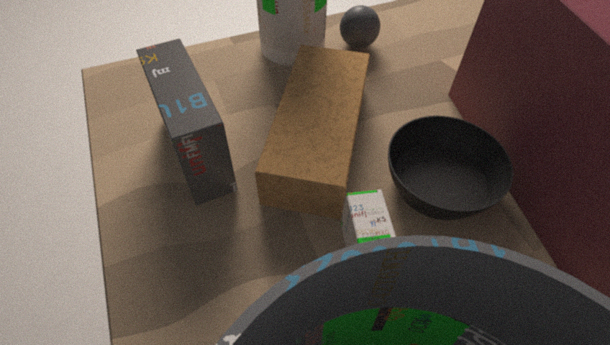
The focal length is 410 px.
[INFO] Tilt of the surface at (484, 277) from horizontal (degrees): 90°
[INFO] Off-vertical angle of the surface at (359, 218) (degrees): 90°
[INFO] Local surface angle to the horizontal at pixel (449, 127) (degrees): 74°
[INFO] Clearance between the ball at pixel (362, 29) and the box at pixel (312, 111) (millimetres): 47 millimetres
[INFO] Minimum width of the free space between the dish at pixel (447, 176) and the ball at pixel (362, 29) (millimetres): 117 millimetres
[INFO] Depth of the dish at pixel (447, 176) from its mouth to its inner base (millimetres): 24 millimetres
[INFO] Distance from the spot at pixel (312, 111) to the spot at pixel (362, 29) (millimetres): 130 millimetres
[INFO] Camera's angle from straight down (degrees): 37°
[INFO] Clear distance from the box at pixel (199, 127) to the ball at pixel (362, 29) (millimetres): 155 millimetres
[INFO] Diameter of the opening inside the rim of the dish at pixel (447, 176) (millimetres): 84 millimetres
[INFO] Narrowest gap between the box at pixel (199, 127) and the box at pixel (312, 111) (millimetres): 19 millimetres
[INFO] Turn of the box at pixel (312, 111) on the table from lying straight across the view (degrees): 78°
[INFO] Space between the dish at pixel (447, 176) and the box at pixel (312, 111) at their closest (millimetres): 25 millimetres
